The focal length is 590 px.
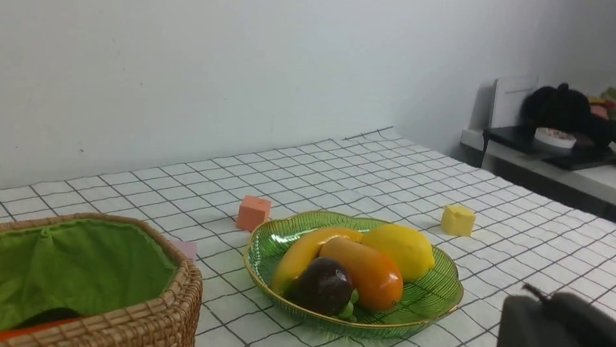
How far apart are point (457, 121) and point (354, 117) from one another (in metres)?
0.430

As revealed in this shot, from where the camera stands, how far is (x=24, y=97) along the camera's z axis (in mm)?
800

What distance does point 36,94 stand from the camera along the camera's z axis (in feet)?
2.660

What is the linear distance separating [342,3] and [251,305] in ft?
2.285

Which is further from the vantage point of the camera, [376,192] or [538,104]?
[538,104]

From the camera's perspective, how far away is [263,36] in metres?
1.037

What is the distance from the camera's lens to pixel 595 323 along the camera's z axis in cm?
10.0

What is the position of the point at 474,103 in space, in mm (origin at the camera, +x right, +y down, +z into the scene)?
(456, -191, 1615)

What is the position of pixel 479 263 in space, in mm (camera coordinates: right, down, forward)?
(241, 126, 825)

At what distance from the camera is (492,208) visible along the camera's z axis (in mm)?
1034

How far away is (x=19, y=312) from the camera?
485 millimetres

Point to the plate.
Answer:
[412,322]

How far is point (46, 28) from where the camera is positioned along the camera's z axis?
78.8 cm

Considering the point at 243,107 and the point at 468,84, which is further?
the point at 468,84

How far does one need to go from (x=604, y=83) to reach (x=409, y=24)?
127.8cm

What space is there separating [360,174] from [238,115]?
24.9cm

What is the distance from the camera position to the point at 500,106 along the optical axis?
1.690 meters

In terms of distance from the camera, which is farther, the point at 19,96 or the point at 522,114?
the point at 522,114
